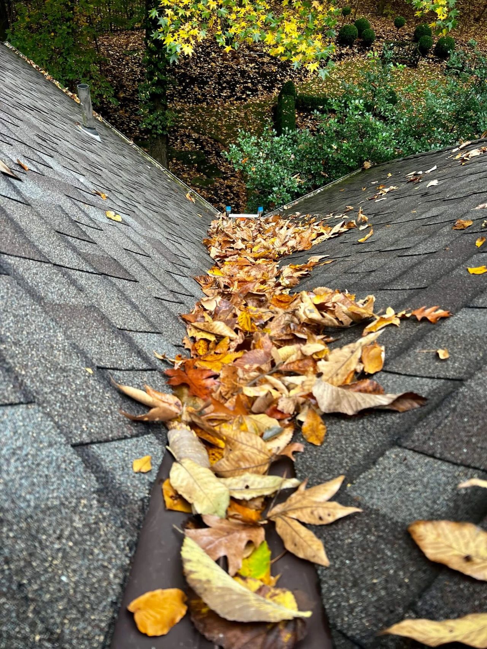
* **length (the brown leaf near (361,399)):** 16.4 cm.
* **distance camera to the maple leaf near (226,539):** 64.9 cm.
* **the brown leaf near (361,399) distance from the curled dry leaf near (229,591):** 34.2 cm.
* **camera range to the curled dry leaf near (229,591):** 58.1 cm.
